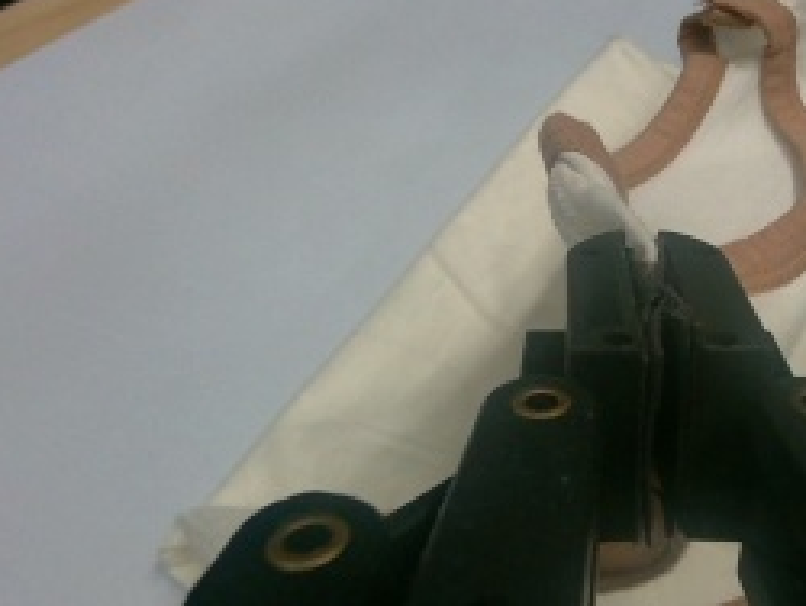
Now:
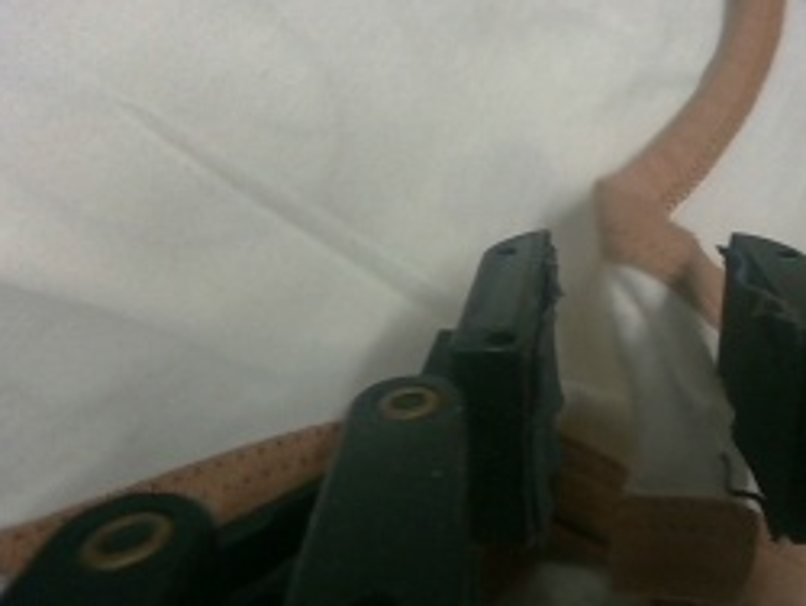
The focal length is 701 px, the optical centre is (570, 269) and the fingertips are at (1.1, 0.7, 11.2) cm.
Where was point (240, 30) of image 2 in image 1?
[417, 372]
